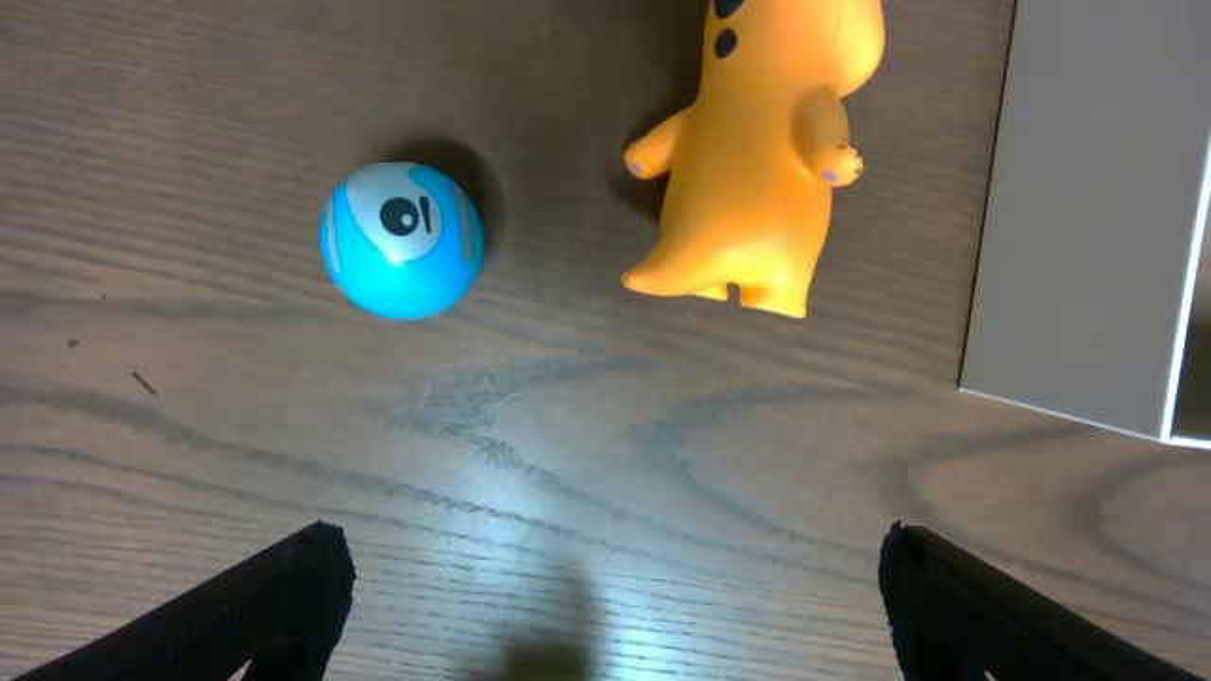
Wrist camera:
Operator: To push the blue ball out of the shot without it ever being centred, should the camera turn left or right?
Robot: right
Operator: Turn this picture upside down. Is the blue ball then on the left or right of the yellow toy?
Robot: right
